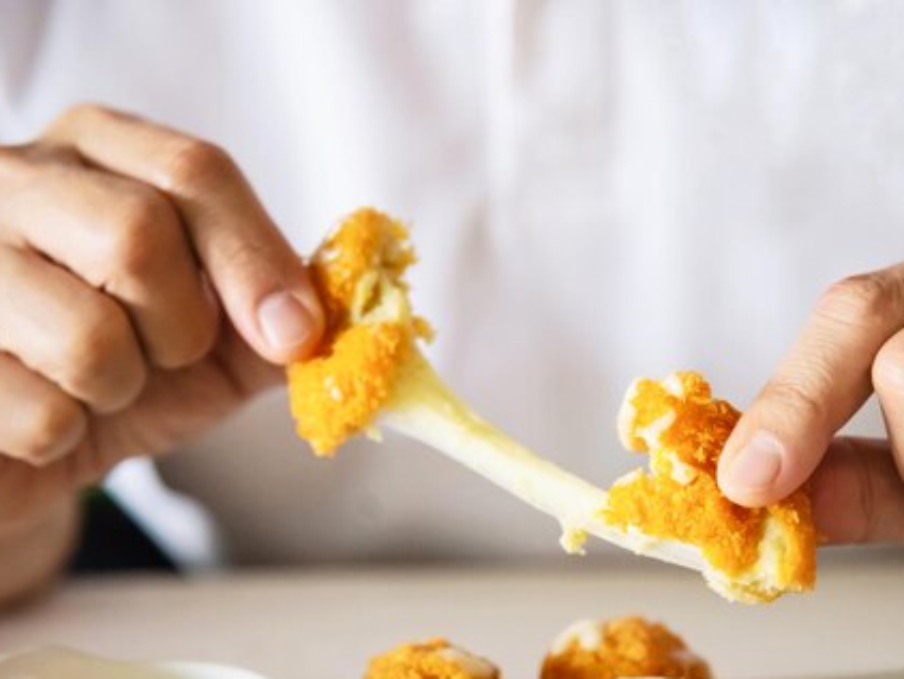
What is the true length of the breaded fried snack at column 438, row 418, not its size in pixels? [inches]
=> Somewhere around 4.3in.
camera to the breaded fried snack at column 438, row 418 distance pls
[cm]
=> It's roughly 46.4cm from the lens.
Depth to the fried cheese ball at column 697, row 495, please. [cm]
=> About 42.6cm.
